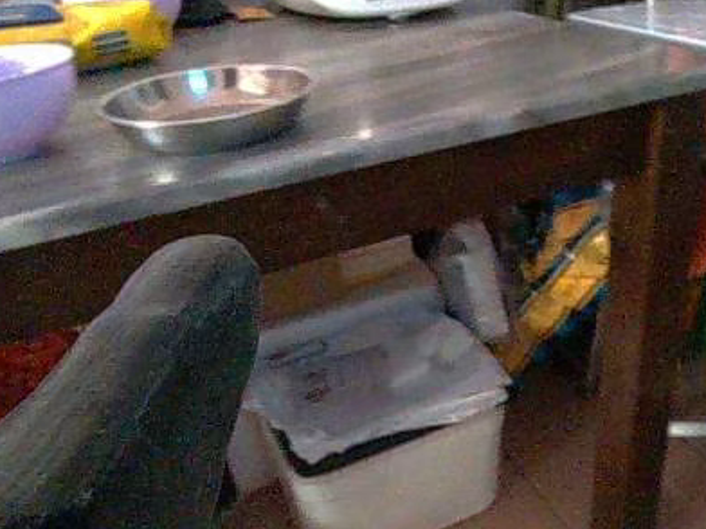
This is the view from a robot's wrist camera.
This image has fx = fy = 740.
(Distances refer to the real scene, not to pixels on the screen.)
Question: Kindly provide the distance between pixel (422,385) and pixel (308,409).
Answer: 0.152 meters or so.

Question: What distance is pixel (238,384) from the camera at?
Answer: Somewhere near 0.097 meters.

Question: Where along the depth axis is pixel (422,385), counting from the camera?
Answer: Roughly 0.980 meters.

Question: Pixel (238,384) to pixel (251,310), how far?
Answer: Roughly 0.010 meters.

